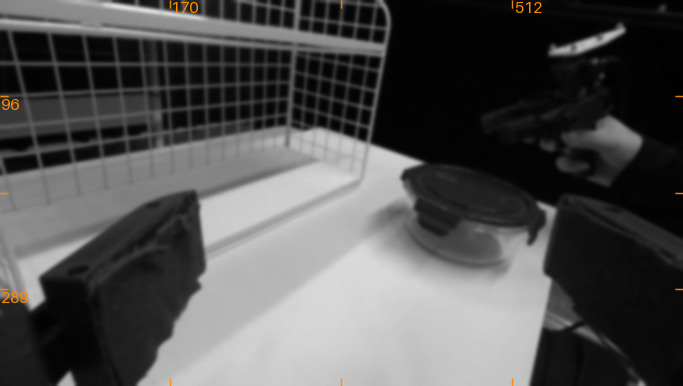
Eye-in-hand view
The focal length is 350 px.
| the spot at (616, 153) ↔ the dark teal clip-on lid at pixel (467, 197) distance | 0.193 metres |
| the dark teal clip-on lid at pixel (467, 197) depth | 0.379 metres |
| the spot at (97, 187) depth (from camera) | 0.399 metres |
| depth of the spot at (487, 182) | 0.424 metres |
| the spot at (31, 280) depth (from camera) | 0.250 metres |
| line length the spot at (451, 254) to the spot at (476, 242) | 0.030 metres |
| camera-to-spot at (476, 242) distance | 0.370 metres |
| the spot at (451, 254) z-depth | 0.383 metres |
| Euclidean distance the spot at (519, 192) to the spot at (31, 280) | 0.469 metres |
